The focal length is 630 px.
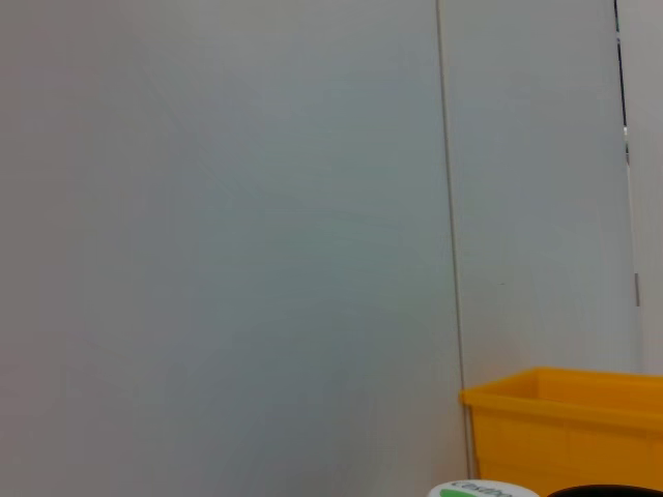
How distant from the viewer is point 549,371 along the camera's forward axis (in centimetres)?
64.0

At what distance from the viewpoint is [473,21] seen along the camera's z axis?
0.613 metres

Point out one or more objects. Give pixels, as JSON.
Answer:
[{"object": "bottle cap", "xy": [482, 489]}]

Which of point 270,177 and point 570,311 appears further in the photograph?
point 570,311

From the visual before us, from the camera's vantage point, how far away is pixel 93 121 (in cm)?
34.8

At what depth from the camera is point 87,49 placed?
0.348 m

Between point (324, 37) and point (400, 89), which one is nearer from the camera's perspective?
point (324, 37)

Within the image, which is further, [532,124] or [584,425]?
[532,124]

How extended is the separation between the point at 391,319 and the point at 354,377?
60 millimetres

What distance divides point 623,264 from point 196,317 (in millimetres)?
639

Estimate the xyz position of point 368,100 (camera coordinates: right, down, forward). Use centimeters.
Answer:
(3.5, -11.9, 50.2)

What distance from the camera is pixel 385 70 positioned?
519 mm

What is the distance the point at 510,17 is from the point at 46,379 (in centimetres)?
56.5

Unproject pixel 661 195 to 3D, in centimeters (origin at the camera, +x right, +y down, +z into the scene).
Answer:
(43.4, -7.2, 82.1)

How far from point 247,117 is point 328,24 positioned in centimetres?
11.3

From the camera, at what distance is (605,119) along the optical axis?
0.807 meters

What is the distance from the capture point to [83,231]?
13.47 inches

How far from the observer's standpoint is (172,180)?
0.380 meters
